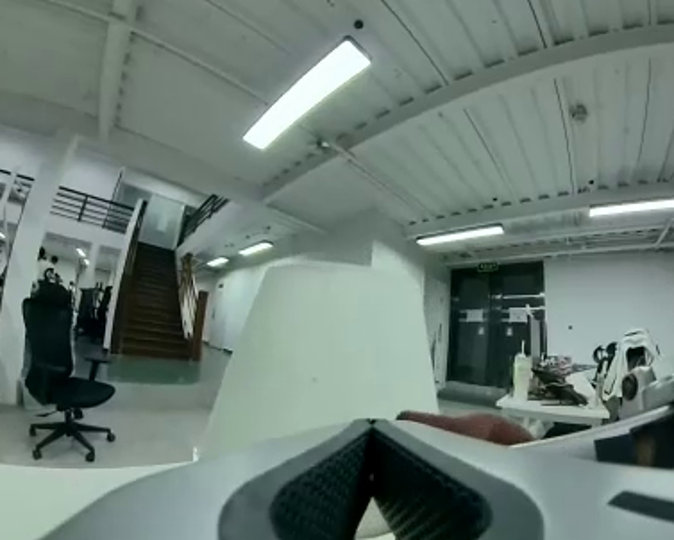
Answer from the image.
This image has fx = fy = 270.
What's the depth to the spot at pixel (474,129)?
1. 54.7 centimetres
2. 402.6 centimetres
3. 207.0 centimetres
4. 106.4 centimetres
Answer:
3
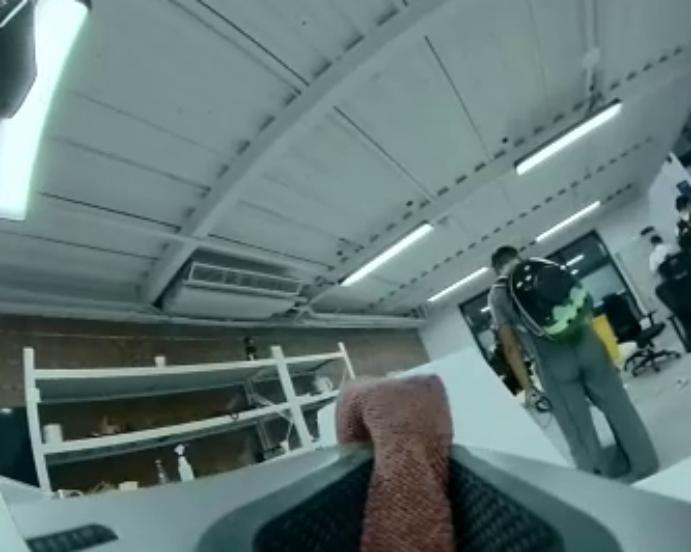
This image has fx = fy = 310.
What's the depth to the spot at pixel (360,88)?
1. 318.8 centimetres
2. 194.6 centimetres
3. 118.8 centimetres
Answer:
2
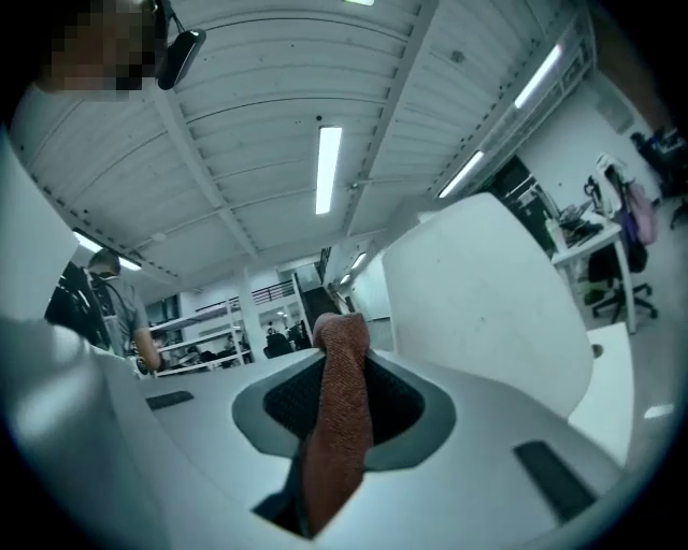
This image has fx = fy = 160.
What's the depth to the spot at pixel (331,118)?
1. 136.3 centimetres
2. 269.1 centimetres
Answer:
1
